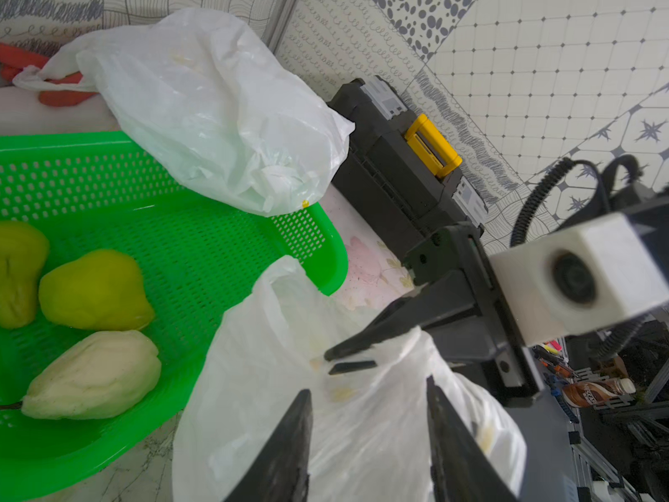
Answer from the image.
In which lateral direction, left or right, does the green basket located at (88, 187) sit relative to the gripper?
Left.
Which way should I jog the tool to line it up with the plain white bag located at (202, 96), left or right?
Left.
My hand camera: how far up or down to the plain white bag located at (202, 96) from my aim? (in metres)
0.082 m up.
